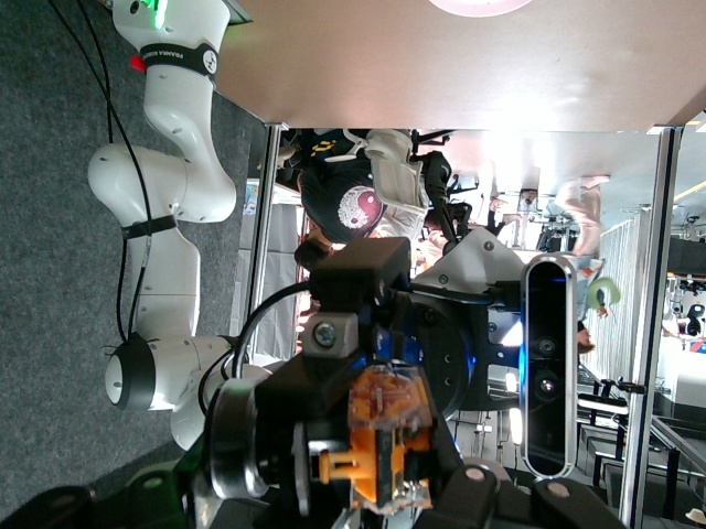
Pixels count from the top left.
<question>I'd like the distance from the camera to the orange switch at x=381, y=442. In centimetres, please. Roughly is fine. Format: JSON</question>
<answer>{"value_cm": 12}</answer>
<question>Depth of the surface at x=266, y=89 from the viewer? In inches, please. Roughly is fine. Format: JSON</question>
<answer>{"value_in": 47}</answer>
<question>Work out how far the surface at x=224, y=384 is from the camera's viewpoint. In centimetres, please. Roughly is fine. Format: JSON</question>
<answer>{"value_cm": 14}</answer>
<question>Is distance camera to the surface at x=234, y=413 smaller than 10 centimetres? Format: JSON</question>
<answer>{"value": false}</answer>
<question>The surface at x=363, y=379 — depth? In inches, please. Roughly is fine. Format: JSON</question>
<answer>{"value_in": 6}</answer>
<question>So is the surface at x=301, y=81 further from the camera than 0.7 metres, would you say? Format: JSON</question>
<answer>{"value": true}</answer>
